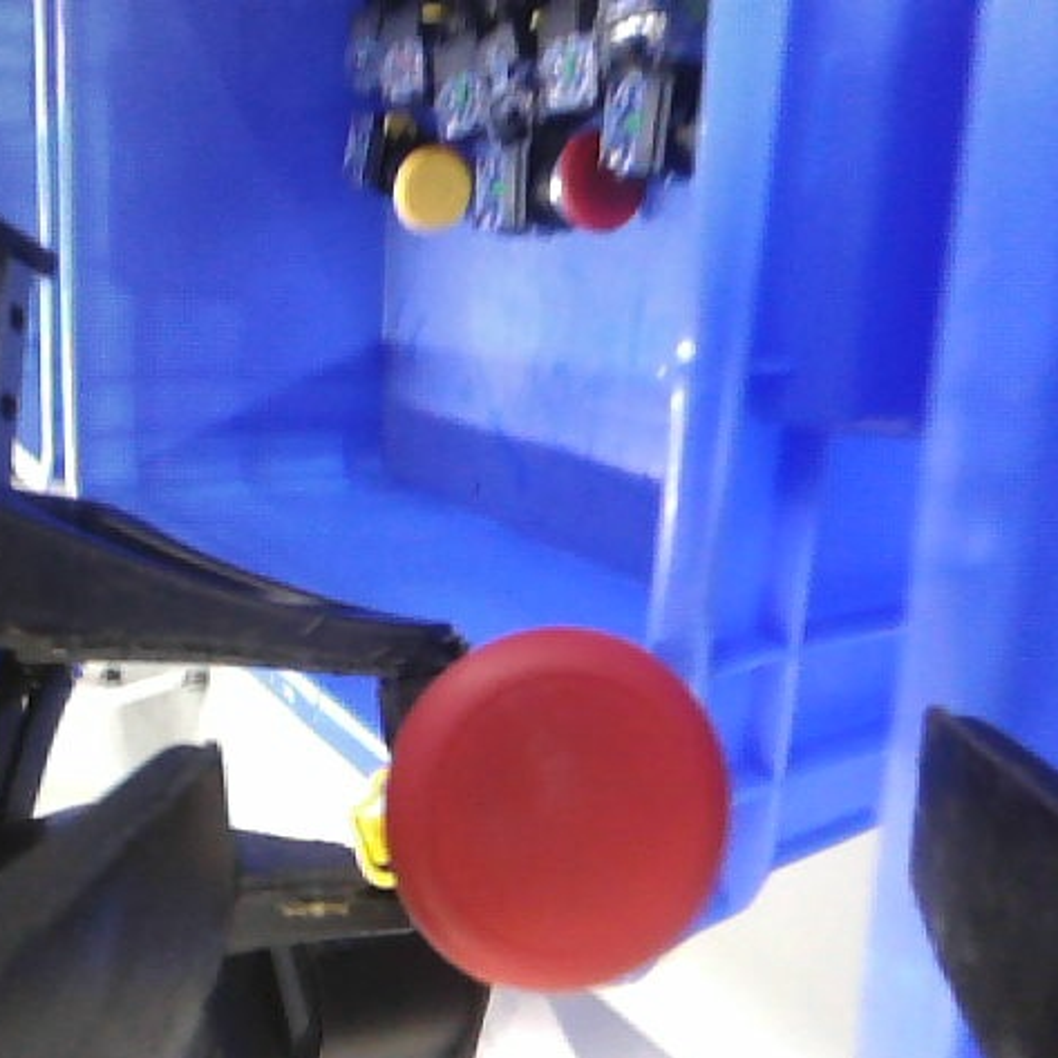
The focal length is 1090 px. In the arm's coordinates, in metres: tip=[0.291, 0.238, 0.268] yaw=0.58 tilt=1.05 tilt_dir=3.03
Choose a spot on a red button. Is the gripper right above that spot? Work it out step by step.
Red button: at (560, 795)
Spot straight below the gripper: (611, 808)
Error right in the picture ≈ -0.004 m
Error up in the picture ≈ 0.003 m
Picture right, in the arm's axes = (cos(yaw), sin(yaw)) = (cos(0.58), sin(0.58)) = (0.836, 0.548)
Picture up, in the arm's axes = (-sin(yaw), cos(yaw)) = (-0.548, 0.836)
Move = error right * picture right + error up * picture up = -0.004 * (0.836, 0.548) + 0.003 * (-0.548, 0.836) = (-0.005, 0.000) m
Goal = tip + move = (0.291, 0.238) + (-0.005, 0.000) = (0.286, 0.238) m
Length of the move = sqrt((-0.005)^2 + 0.000^2) = 0.005 m
Lined up (within 0.02 m)? 0.005 < 0.02, so yes
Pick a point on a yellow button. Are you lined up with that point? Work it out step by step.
Yellow button: at (435, 177)
Spot straight below the gripper: (611, 808)
Error right in the picture ≈ -0.284 m
Error up in the picture ≈ 0.260 m
Picture right, in the arm's axes = (cos(yaw), sin(yaw)) = (cos(0.58), sin(0.58)) = (0.836, 0.548)
Picture up, in the arm's axes = (-sin(yaw), cos(yaw)) = (-0.548, 0.836)
Move = error right * picture right + error up * picture up = -0.284 * (0.836, 0.548) + 0.260 * (-0.548, 0.836) = (-0.380, 0.062) m
Goal = tip + move = (0.291, 0.238) + (-0.380, 0.062) = (-0.089, 0.300) m
Length of the move = sqrt((-0.380)^2 + 0.062^2) = 0.385 m
Lined up (within 0.02 m)? 0.385 >= 0.02, so no
